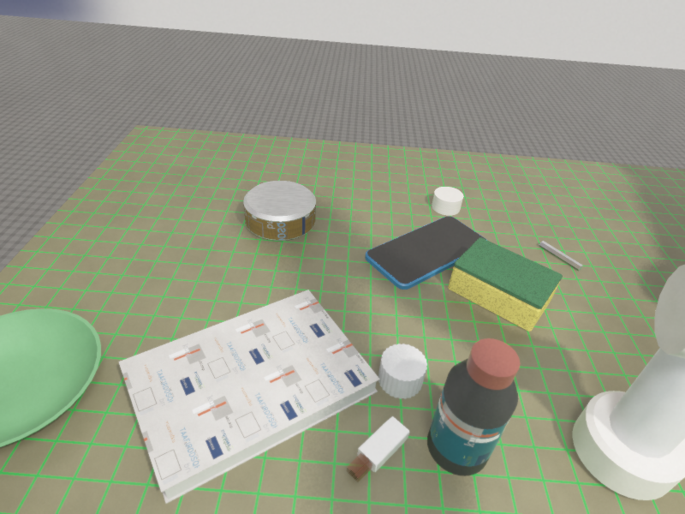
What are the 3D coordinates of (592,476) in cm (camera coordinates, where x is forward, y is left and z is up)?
(35.0, -18.6, -16.4)

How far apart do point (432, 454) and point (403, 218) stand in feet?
1.025

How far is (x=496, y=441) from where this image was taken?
32.1cm

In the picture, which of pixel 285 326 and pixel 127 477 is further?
pixel 285 326

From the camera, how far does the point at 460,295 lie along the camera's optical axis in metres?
0.490

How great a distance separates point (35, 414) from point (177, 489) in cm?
13.4

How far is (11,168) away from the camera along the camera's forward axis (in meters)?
2.392

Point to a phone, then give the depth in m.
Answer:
[422,252], 0.531 m

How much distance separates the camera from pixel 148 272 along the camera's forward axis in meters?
0.490

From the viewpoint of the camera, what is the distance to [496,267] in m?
0.472

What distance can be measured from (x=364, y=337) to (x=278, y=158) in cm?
35.6

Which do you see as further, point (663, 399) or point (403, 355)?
point (403, 355)

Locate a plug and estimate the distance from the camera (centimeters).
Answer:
[378,449], 34.4 centimeters

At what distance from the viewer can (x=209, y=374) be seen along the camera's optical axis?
37.7 cm

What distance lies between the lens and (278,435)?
13.78 inches

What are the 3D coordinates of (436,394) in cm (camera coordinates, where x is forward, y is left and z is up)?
(39.7, -7.9, -11.6)

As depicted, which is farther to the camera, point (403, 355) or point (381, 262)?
point (381, 262)

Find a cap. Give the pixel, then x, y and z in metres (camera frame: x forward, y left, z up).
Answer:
(402, 371), at (0.383, -0.049, -0.093)

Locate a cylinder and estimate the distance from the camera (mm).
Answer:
(447, 200), 595 mm

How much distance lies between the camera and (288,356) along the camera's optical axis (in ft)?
1.298

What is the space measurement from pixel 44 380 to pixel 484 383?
1.122ft
